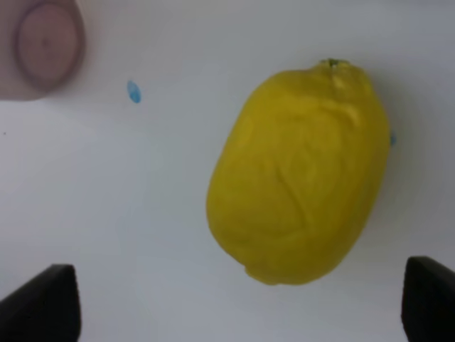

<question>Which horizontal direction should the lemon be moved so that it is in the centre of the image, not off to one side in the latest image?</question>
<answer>Left.</answer>
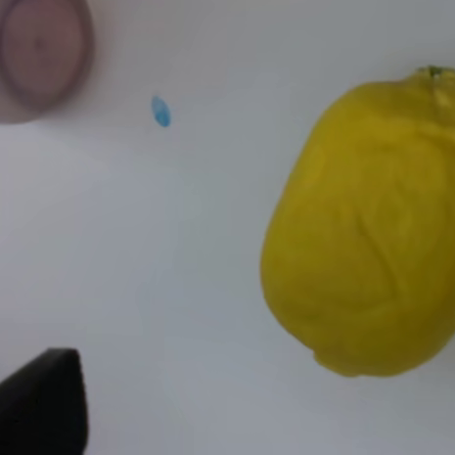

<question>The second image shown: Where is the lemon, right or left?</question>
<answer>Right.</answer>
